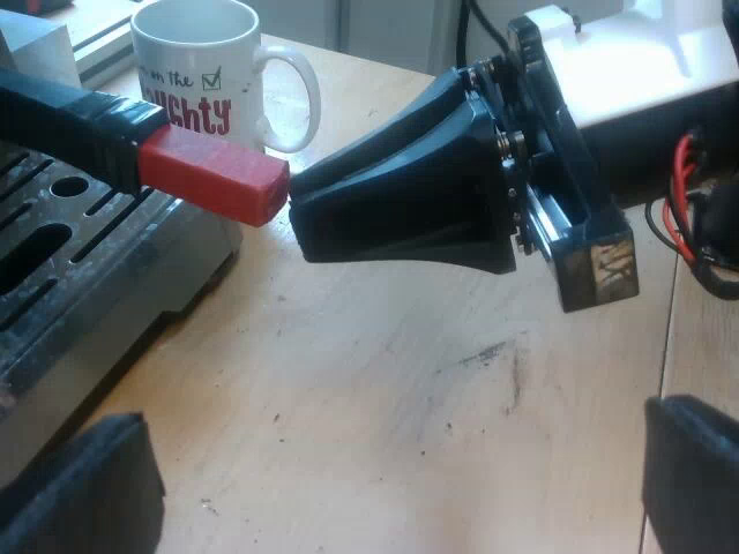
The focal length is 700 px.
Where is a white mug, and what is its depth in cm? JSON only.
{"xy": [196, 69], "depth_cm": 43.7}
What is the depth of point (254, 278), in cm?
41.8
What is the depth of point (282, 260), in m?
0.432
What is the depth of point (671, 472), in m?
0.109
